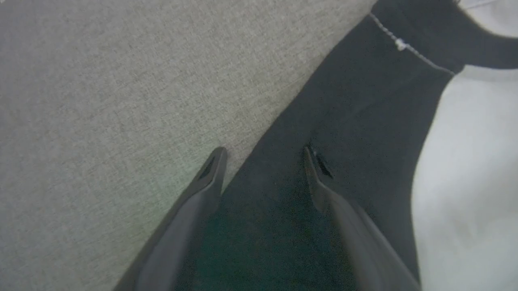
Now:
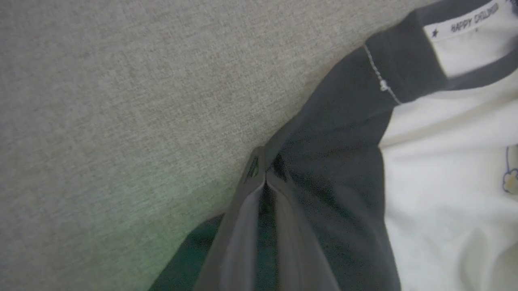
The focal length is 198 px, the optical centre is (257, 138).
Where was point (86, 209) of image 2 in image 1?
[99, 239]
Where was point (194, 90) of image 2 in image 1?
[169, 138]
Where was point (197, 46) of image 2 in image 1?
[169, 98]
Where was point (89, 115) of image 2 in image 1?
[96, 165]
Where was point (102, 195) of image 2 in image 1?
[109, 228]
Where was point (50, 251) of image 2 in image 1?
[79, 270]
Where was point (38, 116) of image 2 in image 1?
[65, 167]
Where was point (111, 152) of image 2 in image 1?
[112, 194]
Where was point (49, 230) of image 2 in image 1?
[77, 254]
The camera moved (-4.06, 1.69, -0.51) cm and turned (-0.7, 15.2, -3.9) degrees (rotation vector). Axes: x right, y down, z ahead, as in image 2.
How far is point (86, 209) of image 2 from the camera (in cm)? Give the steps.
Same point in image 1: (99, 239)
Lens distortion: too large to triangulate
Estimated depth ≈ 8.4 cm
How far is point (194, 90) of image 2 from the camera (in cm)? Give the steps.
Same point in image 1: (169, 138)
Lens distortion: small
Without the rotation = (169, 138) rotated by (0.7, -15.2, 3.9) degrees = (96, 126)
Shift in x = 96 - 194 = -98 px
Pixels from centre = 96 - 257 = -161 px
Depth = (focal length * move right - pixels from centre * move ahead) / shift = (198 * (-4.06) - (-161) * (-0.51)) / (-98) = (-803.88 - 82.11) / (-98) = -885.99 / (-98) = 9.0 cm
